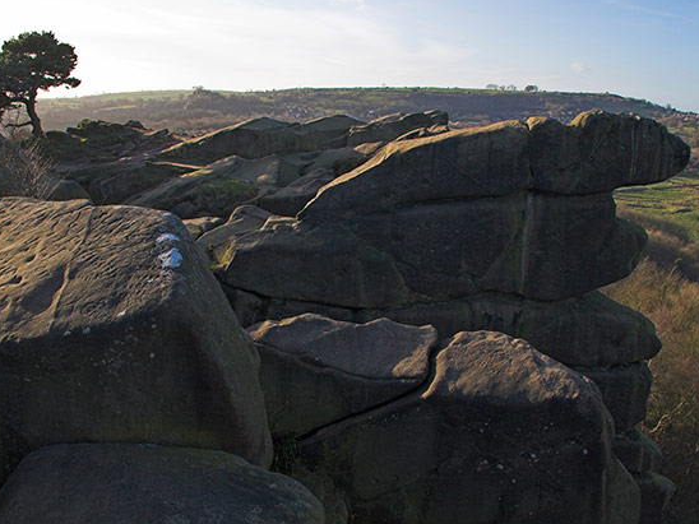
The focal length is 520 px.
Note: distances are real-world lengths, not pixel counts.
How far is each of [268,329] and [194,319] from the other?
329 centimetres

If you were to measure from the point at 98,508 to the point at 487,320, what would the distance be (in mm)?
9030

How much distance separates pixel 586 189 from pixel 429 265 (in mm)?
3429

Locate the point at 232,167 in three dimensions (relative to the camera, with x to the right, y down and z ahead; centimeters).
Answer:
(-378, -305, 1671)

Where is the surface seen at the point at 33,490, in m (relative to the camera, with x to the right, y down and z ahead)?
(-2.18, 1.57, 3.52)

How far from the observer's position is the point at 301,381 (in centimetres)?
654

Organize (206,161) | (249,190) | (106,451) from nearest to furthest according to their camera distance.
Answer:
(106,451) < (249,190) < (206,161)

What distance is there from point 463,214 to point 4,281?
27.2 feet

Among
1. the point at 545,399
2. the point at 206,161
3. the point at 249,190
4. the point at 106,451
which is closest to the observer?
the point at 106,451

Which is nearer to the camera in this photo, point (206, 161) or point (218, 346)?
point (218, 346)

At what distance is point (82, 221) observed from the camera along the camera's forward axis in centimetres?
502

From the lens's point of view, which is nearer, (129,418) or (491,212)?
(129,418)

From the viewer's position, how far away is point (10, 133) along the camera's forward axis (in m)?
25.7

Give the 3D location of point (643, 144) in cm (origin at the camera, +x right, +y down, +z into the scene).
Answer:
(568, -228, 1039)

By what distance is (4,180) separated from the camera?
586 inches

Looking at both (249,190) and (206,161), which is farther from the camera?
(206,161)

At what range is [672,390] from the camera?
755 inches

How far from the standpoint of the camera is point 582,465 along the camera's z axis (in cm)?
585

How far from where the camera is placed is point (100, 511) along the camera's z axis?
133 inches

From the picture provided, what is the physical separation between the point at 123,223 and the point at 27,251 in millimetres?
1071

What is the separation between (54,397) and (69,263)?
1.17m

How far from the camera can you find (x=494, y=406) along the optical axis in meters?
5.93

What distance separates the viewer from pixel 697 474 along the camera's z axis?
53.2 ft
